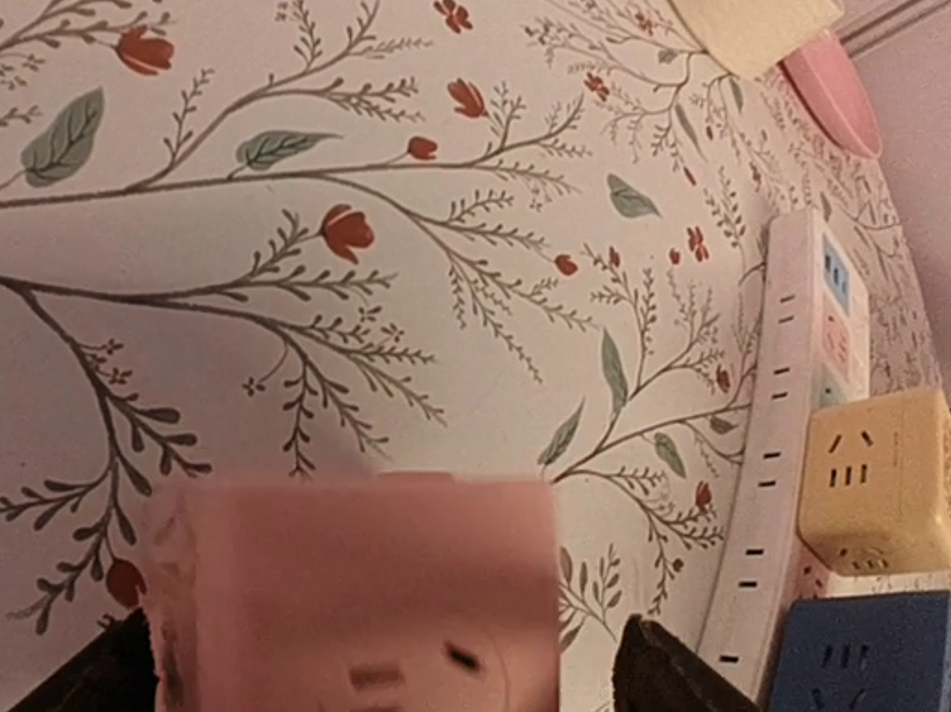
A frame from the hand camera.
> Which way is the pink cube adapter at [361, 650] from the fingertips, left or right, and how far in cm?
left 0.3 centimetres
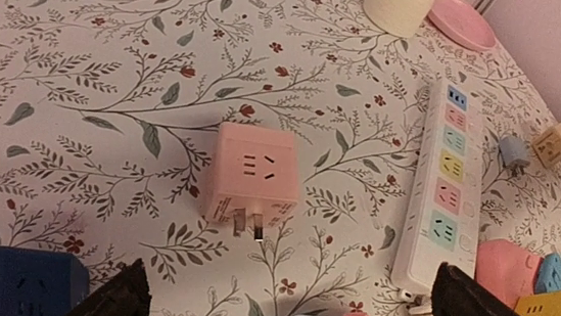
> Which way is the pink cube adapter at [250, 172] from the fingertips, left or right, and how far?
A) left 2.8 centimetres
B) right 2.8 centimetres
A
